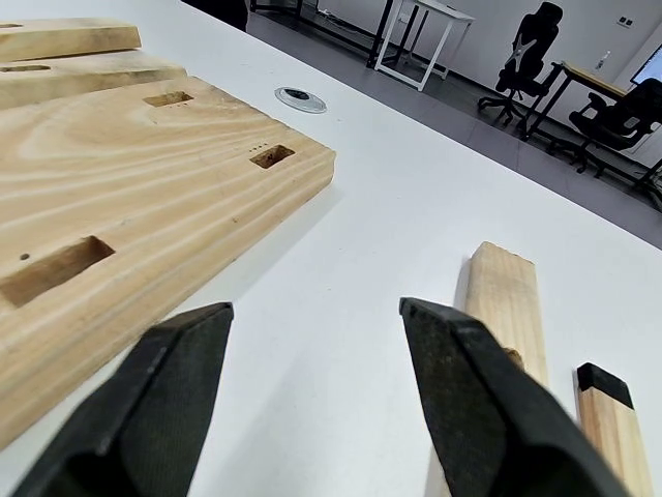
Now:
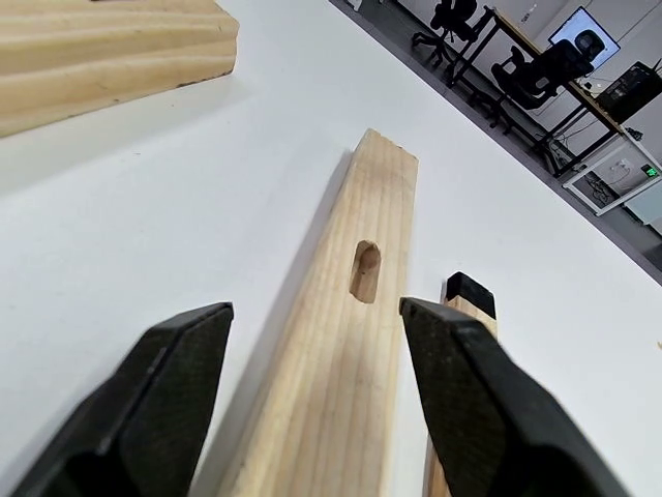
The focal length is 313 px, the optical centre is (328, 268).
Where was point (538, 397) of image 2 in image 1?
on the gripper
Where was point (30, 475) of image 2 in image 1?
on the gripper
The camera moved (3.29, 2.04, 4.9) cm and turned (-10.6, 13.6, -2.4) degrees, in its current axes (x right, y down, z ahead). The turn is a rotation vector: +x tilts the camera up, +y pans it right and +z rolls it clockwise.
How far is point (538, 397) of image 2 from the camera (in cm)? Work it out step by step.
In image 1: it moves with the camera, so can't triangulate
Depth by eye ~ 5.7 cm
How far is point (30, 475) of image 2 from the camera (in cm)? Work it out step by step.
In image 1: it moves with the camera, so can't triangulate
Depth by eye ~ 4.6 cm
